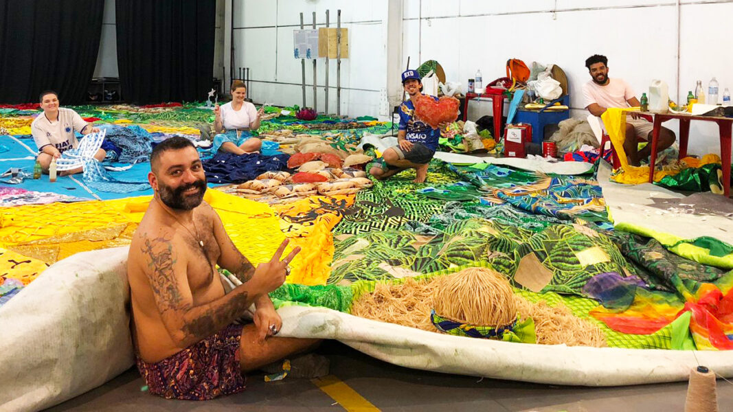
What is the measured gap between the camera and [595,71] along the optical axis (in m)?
8.64

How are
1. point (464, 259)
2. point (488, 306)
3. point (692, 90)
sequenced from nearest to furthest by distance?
point (488, 306), point (464, 259), point (692, 90)

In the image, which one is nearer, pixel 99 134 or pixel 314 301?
pixel 314 301

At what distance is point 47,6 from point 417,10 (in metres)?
9.20

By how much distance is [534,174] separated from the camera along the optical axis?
819 cm

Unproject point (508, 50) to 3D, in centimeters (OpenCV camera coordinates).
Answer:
(221, -243, 1135)

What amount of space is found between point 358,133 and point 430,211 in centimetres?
545

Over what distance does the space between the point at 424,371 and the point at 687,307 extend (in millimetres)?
1439

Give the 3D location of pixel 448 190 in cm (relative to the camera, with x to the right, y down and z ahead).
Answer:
(83, -16, 734)

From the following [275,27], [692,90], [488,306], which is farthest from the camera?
[275,27]

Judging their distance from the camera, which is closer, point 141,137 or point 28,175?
point 28,175

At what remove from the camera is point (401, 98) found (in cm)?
1402

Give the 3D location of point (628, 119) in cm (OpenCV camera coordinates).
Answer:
(301, -100, 832)

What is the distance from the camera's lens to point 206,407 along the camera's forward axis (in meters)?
2.94

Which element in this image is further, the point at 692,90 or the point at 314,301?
the point at 692,90

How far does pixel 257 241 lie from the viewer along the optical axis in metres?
5.39

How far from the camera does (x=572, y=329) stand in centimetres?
353

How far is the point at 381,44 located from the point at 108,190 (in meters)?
7.94

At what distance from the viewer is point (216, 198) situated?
22.1ft

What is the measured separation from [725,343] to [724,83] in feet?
19.0

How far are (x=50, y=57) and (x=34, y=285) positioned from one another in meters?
15.9

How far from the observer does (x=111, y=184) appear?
7496mm

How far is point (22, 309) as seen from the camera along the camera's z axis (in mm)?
2859
